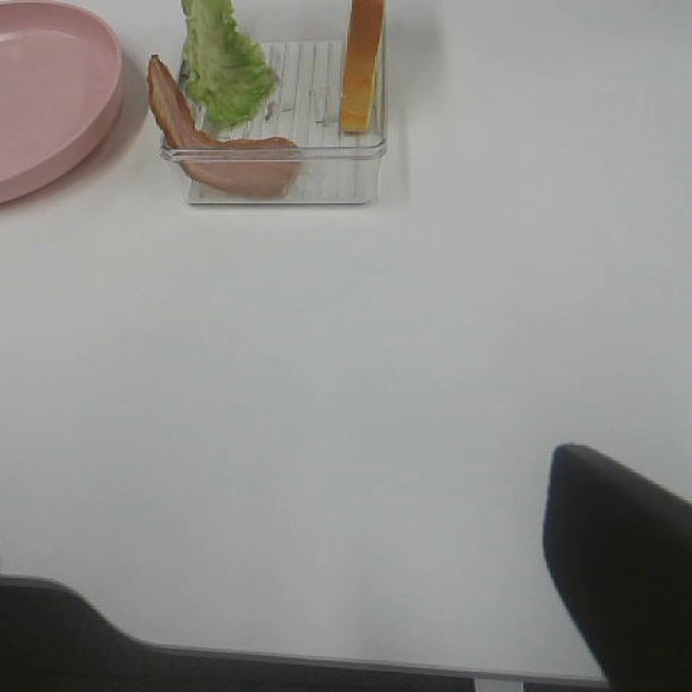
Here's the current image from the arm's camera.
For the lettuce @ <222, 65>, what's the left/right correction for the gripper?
Something like 0.6 inches to the left.

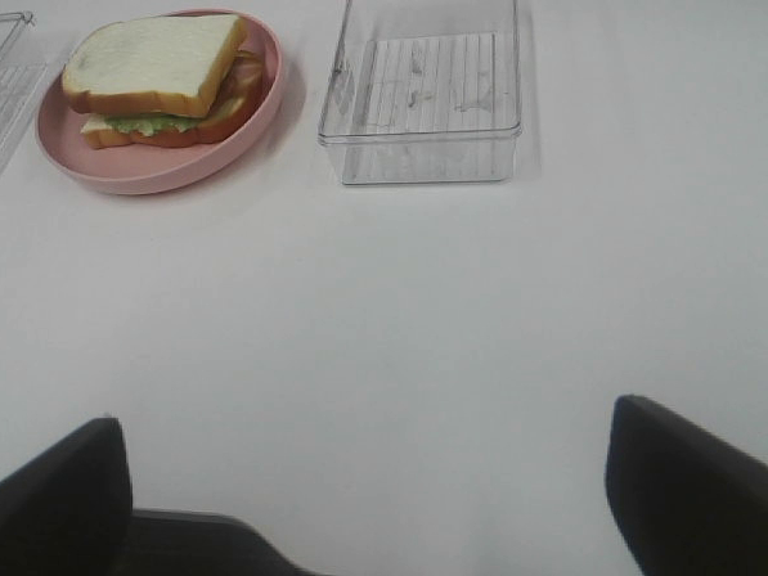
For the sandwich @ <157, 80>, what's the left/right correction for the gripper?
Something like 5.5 inches to the left.

